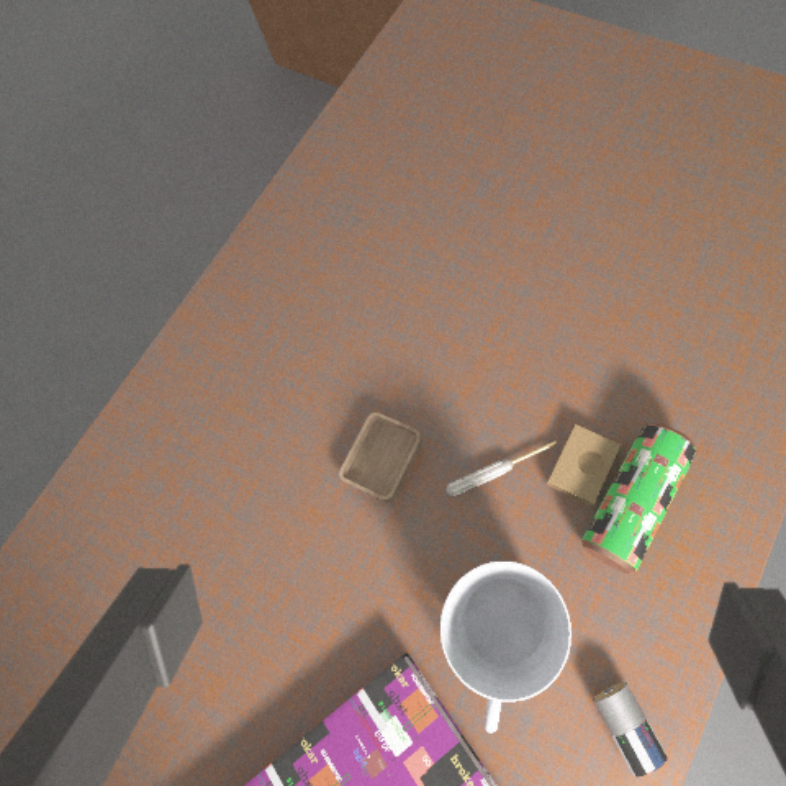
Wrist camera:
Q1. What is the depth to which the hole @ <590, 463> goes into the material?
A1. About 0.006 m

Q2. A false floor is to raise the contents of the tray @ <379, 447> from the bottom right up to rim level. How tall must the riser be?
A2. About 0.015 m

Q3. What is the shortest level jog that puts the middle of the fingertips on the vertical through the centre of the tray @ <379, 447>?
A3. About 0.170 m

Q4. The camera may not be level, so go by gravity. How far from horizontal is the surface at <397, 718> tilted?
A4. About 0 deg

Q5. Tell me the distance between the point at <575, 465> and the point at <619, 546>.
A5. About 0.090 m

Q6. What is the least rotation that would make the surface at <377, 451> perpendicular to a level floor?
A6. About 90 deg

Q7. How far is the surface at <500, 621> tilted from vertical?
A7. About 90 deg

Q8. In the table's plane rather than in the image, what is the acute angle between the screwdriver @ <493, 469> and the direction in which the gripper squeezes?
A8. About 25 deg

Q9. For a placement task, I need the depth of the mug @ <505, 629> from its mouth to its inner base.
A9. About 0.119 m

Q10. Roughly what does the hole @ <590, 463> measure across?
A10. About 0.024 m

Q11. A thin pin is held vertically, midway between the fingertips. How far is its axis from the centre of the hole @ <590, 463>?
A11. About 0.156 m

